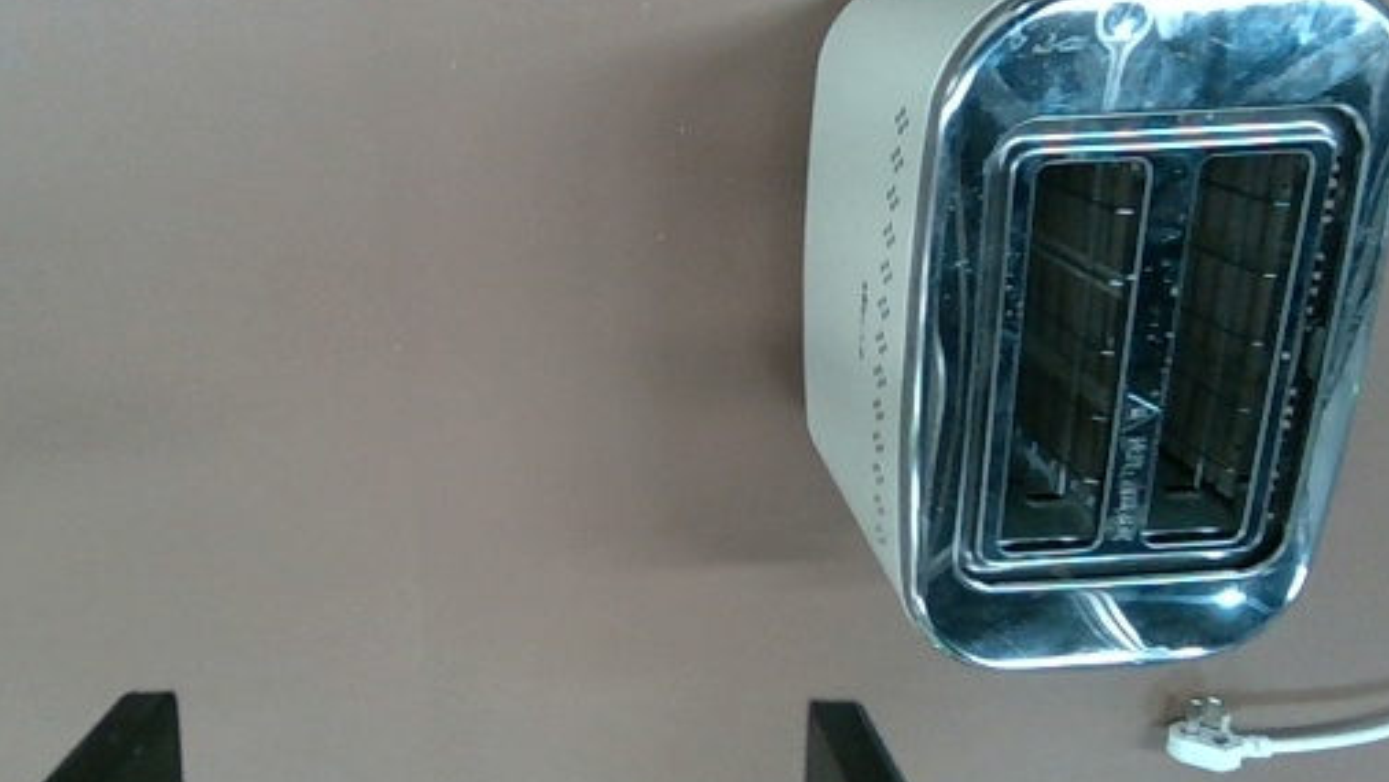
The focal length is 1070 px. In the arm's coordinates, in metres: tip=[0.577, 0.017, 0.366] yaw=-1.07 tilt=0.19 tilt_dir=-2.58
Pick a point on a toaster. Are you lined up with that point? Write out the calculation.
Toaster: at (1115, 319)
Spot straight below the gripper: (531, 230)
Gap right in the image ≈ 0.196 m
Gap up in the image ≈ 0.002 m
Image right, in the arm's axes = (cos(yaw), sin(yaw)) = (cos(-1.07), sin(-1.07)) = (0.480, -0.877)
Image up, in the arm's axes = (-sin(yaw), cos(yaw)) = (0.877, 0.480)
Move = gap right * image right + gap up * image up = 0.196 * (0.480, -0.877) + 0.002 * (0.877, 0.480) = (0.096, -0.171) m
Target = tip + move = (0.577, 0.017) + (0.096, -0.171) = (0.673, -0.154) m
Distance to move = sqrt(0.096^2 + (-0.171)^2) = 0.196 m
Lined up (within 0.02 m)? 0.196 >= 0.02, so no
